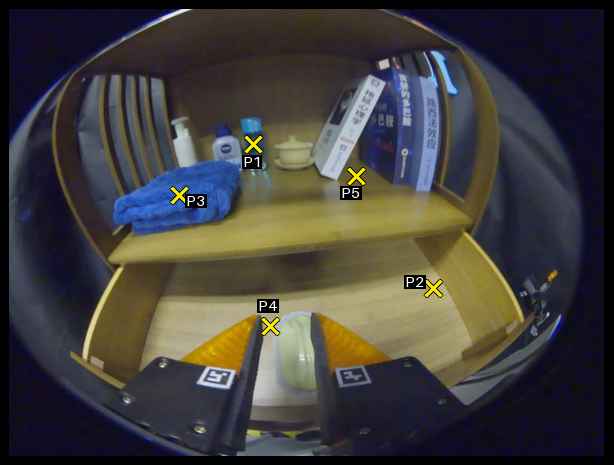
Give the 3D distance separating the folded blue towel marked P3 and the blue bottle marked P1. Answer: 8.8 inches
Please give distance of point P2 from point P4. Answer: 10.3 inches
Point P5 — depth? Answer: 14.8 inches
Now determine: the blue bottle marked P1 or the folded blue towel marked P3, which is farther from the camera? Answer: The blue bottle
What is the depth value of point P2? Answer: 10.7 inches
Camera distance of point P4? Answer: 9.5 inches
